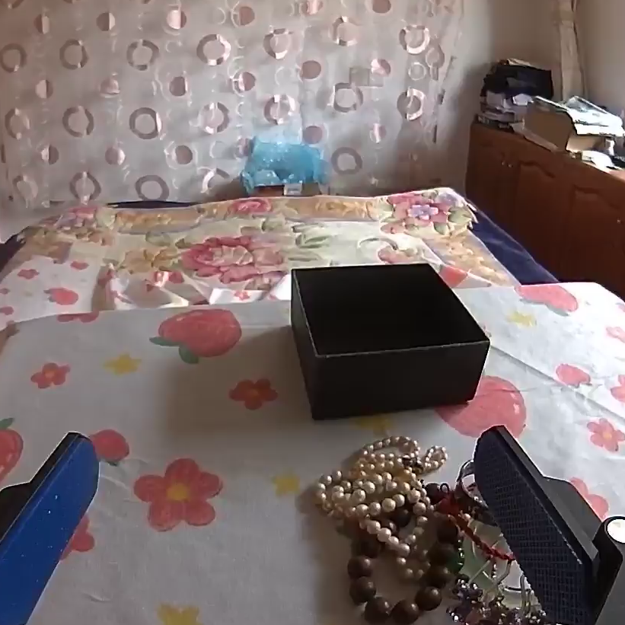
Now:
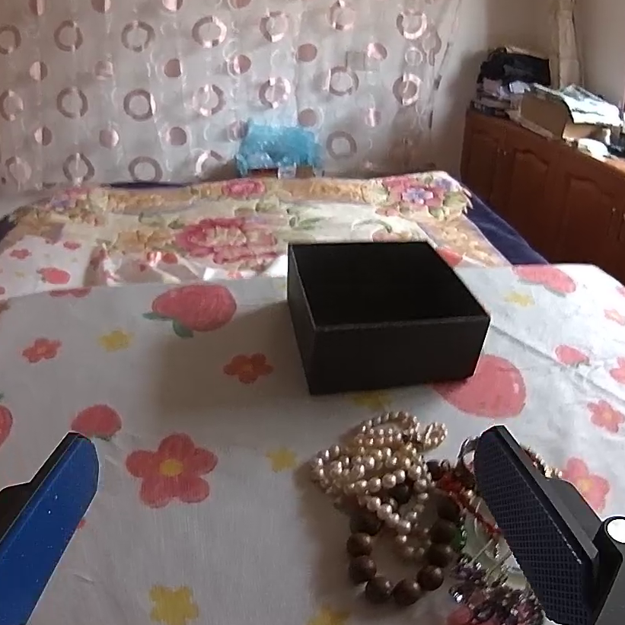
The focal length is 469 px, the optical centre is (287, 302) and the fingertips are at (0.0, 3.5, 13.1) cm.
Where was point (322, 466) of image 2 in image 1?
[325, 491]
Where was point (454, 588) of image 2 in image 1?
[452, 608]
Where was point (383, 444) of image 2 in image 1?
[384, 468]
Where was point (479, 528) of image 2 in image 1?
[477, 550]
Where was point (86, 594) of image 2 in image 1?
[96, 613]
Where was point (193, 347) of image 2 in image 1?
[199, 372]
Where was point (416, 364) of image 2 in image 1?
[418, 388]
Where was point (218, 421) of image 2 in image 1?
[224, 446]
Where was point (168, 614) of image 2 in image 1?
out of view
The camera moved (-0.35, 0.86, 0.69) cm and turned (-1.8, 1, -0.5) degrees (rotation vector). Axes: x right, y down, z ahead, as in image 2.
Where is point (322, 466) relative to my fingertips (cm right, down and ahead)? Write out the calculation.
Same point in image 1: (325, 491)
Lens distortion: small
Corrected for the turn = (325, 491) rotated by (1.8, -1, 0.5) degrees = (315, 474)
Parallax in y = 474 - 466 = 8 px, too small to triangulate
Depth ≈ 26.1 cm
Right of the camera ≈ 2.1 cm
Down from the camera ≈ 9.6 cm
Offset = (right, down, depth) - fingertips = (2.1, 9.6, 26.1) - (0.0, 3.5, 13.1) = (2.1, 6.1, 13.0) cm
Would closing now pinch that exact spot? no
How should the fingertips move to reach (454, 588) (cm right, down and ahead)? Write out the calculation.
Same point in image 1: (452, 608)
Lens distortion: too large to triangulate
Depth ≈ 18.6 cm
Right of the camera ≈ 8.1 cm
Down from the camera ≈ 13.8 cm
Offset = (right, down, depth) - fingertips = (8.1, 13.8, 18.6) - (0.0, 3.5, 13.1) = (8.1, 10.3, 5.5) cm
Would closing now pinch that exact spot? no
